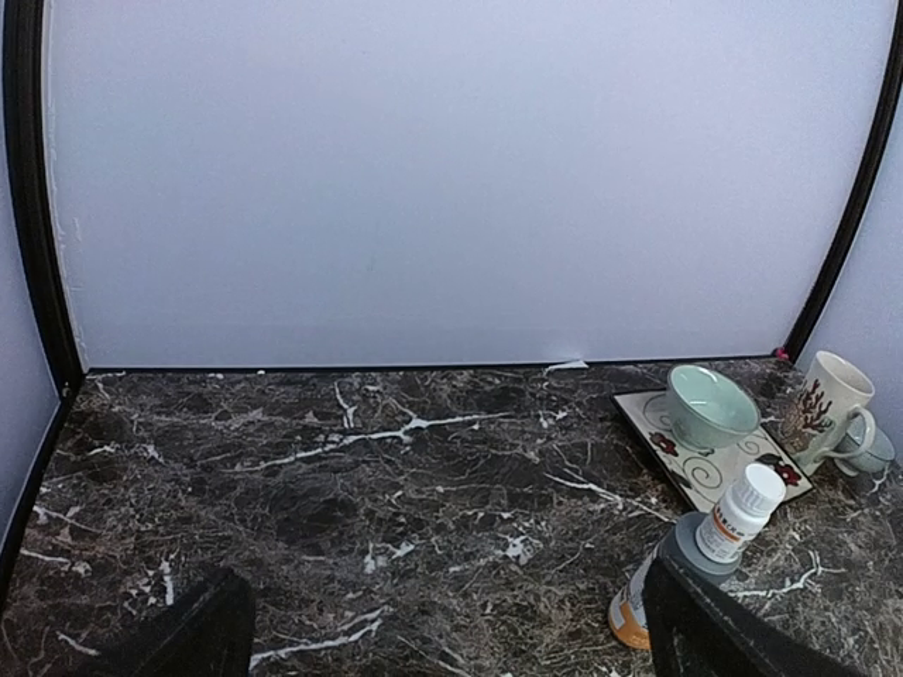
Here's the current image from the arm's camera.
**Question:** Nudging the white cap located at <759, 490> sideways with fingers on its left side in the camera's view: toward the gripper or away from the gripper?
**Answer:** away from the gripper

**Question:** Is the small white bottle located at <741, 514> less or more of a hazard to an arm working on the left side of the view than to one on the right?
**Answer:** less

